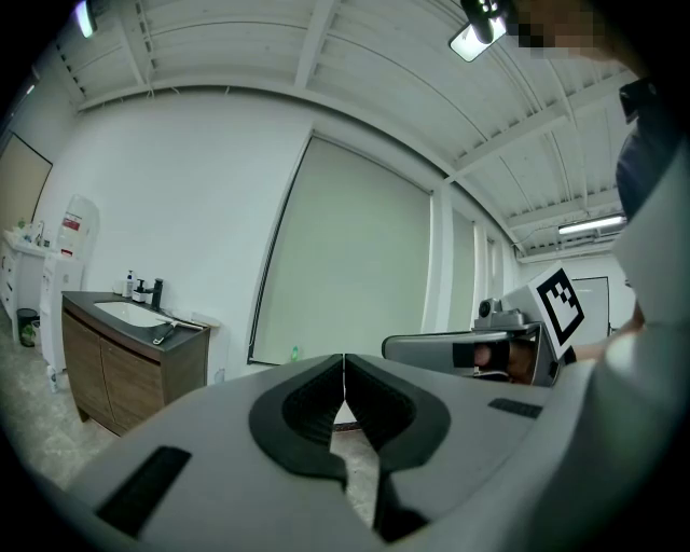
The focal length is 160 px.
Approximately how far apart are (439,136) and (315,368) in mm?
2483

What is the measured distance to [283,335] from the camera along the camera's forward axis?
1.167 meters

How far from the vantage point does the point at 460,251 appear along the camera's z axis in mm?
2099

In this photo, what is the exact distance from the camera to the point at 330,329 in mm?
1300

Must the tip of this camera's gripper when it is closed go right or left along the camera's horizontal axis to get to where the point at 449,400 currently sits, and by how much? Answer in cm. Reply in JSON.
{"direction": "right", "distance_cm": 3.1}

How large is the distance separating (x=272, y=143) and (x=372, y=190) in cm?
106.3

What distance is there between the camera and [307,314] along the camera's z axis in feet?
4.099

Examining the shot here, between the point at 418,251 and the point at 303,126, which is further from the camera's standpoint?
the point at 418,251

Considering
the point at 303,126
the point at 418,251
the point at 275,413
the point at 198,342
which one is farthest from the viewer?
the point at 418,251

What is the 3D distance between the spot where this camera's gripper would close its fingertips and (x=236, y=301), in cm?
103.9

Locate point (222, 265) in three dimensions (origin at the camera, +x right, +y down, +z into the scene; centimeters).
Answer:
(-76.3, -5.4, 87.8)

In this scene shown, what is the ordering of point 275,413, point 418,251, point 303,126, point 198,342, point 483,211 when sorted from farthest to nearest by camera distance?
point 483,211 > point 418,251 > point 303,126 > point 198,342 > point 275,413

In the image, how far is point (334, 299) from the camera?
4.393 feet

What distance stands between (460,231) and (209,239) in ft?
9.865

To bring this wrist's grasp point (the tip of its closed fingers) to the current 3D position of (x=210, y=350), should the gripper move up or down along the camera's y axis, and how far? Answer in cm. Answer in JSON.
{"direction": "down", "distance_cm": 42.6}

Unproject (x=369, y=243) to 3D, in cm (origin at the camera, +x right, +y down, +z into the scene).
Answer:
(23.3, -29.9, 151.9)

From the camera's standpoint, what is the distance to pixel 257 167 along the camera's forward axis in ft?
3.299

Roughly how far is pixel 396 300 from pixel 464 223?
1912mm

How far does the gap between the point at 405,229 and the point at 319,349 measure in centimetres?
151.1

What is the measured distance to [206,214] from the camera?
2.809ft

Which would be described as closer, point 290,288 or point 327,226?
point 290,288

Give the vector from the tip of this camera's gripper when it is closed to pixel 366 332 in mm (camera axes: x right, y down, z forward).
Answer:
(184, 473, 1302)

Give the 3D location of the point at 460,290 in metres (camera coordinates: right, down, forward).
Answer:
(1.635, 0.228, 2.002)

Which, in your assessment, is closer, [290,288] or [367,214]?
[290,288]

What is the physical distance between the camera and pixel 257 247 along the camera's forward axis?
38.13 inches

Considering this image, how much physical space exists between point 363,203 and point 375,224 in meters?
0.250

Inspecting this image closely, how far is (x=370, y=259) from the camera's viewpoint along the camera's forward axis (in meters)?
1.503
